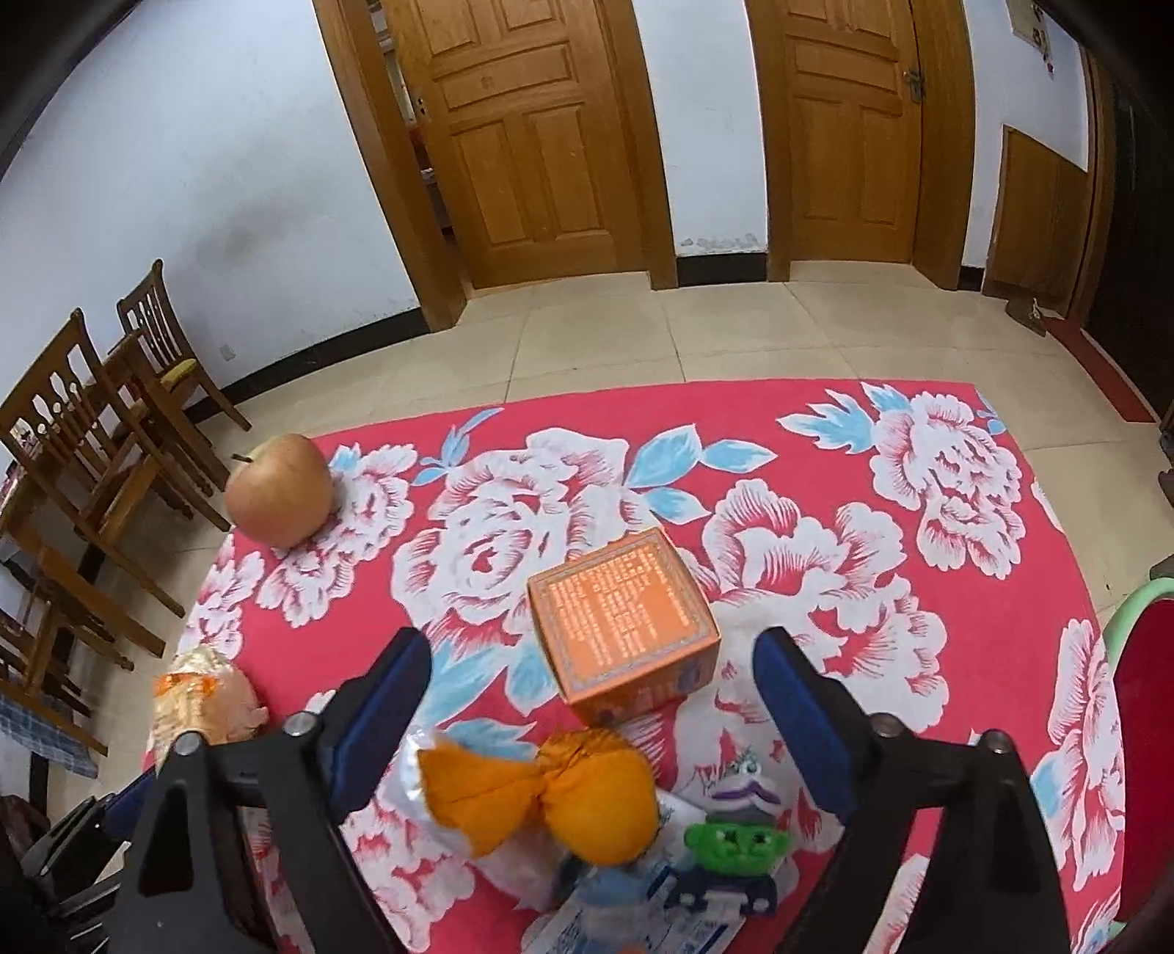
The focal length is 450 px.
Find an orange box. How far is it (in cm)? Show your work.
Pixel: (624, 623)
Edges: (548, 663), (703, 596)
Apparent size = √((703 - 548)² + (663 - 596)²) = 169 px
Actual size ≈ 4.9 cm
Distance = focal length · actual size / apparent size = 450 · 4.9 / 169 = 13.0 cm
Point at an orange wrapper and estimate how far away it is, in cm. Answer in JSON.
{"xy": [558, 796], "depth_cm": 10.1}
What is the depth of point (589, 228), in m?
1.535
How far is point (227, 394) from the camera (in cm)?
175.6
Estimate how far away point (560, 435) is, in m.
0.250
